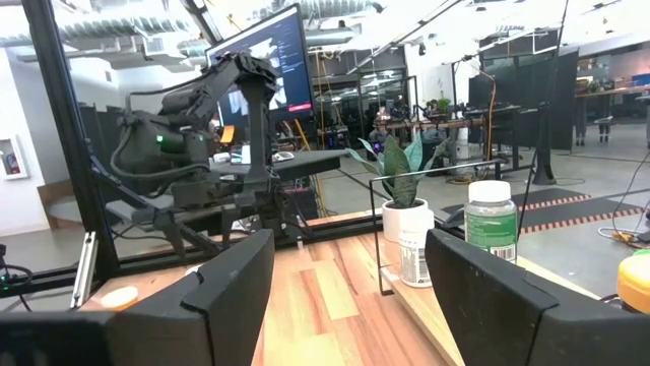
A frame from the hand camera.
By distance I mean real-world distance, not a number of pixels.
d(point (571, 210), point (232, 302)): 3.60 m.
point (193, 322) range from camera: 0.05 m.
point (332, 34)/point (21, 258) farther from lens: Point (332, 34).
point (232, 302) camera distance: 0.07 m.
